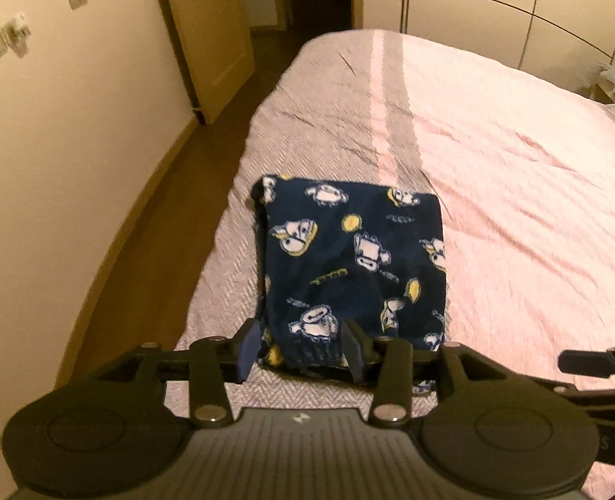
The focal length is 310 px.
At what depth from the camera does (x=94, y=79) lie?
791 mm

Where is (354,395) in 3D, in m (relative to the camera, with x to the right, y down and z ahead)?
(0.059, 0.178, 0.344)

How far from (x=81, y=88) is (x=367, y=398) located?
1.226m

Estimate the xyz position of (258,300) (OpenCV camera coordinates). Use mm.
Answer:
(-65, 67, 401)

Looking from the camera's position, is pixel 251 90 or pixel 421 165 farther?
pixel 251 90

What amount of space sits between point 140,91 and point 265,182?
105.8 centimetres

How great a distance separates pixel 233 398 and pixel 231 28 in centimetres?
190.9

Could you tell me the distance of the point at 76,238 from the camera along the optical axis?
2.998 ft

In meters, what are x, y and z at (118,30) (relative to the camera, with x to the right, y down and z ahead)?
(-0.732, -0.868, 0.797)

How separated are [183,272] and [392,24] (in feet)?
6.041

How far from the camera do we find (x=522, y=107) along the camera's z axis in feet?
2.249

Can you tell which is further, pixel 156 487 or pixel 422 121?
pixel 422 121

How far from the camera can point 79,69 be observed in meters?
0.704

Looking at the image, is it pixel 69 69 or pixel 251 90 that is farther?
pixel 251 90

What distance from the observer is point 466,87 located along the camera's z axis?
0.717 meters

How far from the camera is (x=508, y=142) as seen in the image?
0.598m

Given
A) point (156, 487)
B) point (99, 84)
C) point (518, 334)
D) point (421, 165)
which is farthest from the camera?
point (99, 84)

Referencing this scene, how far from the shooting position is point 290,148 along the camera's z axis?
0.583 meters

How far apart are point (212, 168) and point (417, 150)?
1.117 m

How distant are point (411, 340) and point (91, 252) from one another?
1.193m

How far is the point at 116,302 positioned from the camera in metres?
1.071

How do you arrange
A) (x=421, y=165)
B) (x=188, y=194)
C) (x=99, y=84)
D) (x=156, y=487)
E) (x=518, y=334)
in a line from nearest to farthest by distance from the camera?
(x=156, y=487)
(x=518, y=334)
(x=421, y=165)
(x=99, y=84)
(x=188, y=194)

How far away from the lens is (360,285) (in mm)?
364
